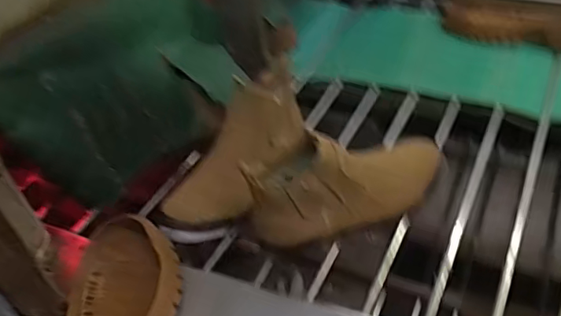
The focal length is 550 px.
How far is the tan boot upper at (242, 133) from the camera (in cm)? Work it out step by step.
Endpoints: (285, 59), (177, 227)
True size ~ 27.3 cm
Size in the image = sqrt((285 - 177)**2 + (227 - 59)**2) = 200 px
Distance from the camera = focal length * true size / size in the image = 550 * 27.3 / 200 = 75.1 cm
